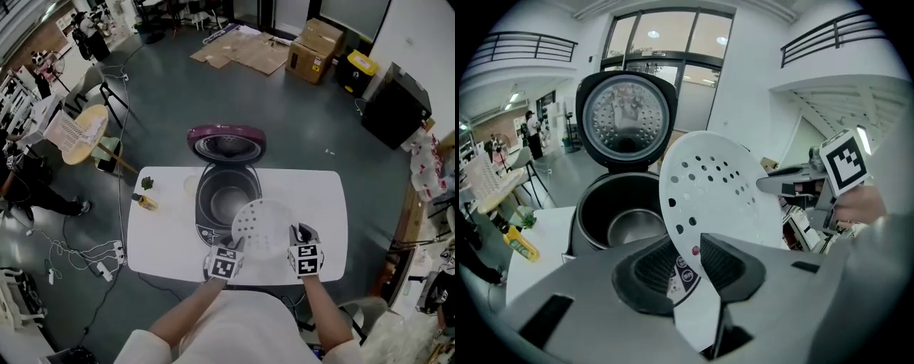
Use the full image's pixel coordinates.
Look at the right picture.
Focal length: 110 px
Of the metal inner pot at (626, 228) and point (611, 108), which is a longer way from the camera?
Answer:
metal inner pot at (626, 228)
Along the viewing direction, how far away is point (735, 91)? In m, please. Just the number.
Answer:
1.876
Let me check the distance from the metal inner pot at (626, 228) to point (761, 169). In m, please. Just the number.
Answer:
0.397
